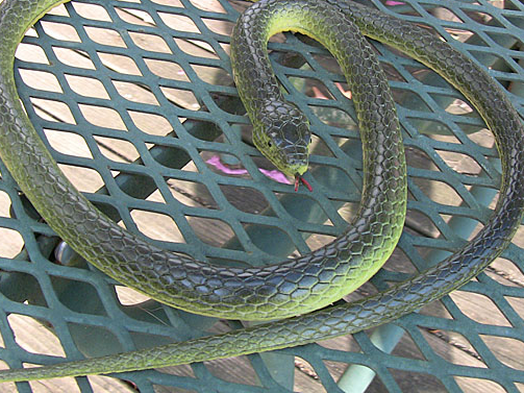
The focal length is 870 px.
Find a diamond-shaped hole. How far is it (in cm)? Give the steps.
Position in the image: (453, 347)
Opposite edges: (422, 332), (485, 366)
Size in pixels = √((485 - 422)² + (366 - 332)²) = 72 px
True size ≈ 3.4 cm
Distance = focal length × true size / size in pixels = 870 × 3.4 / 72 = 41.1 cm
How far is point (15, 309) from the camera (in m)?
0.249
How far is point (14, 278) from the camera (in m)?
0.254
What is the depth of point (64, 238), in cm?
26.3
